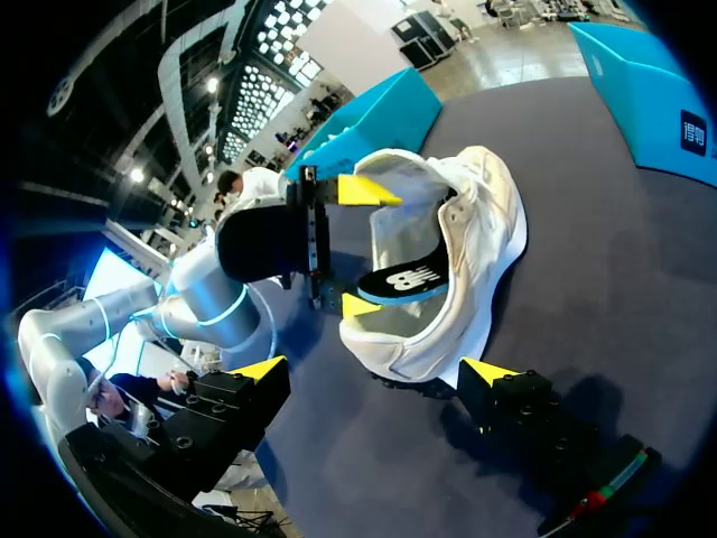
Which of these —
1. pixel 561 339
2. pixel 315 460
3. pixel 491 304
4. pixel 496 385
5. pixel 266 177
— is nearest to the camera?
pixel 496 385

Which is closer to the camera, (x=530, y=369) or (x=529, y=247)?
(x=530, y=369)

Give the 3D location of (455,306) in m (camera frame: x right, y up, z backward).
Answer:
(0.055, -0.021, -0.152)

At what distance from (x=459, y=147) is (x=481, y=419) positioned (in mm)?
419

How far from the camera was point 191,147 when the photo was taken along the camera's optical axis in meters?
4.723

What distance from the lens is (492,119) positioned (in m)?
0.334

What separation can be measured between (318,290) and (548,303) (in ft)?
0.708

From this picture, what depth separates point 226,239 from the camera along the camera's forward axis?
0.561 feet

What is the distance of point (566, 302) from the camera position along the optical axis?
0.159m

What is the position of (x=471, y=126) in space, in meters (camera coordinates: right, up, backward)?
(0.190, 0.293, -0.367)

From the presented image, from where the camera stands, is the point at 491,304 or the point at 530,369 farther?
the point at 491,304

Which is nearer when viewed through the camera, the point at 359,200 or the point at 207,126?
the point at 359,200

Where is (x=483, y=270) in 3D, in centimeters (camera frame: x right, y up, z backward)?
(8.6, 0.4, -17.2)

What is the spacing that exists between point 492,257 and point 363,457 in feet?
0.836

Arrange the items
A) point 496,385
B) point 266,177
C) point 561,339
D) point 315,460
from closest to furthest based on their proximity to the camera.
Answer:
1. point 496,385
2. point 561,339
3. point 315,460
4. point 266,177

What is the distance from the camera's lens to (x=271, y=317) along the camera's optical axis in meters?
0.531

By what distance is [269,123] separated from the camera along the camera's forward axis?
5.655m

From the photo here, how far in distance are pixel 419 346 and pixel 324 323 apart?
259 millimetres

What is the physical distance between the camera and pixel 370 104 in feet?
1.865

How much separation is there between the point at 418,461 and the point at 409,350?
13.9 cm

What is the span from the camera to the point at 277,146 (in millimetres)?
6245

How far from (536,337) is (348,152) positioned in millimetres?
427

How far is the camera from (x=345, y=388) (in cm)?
28.4
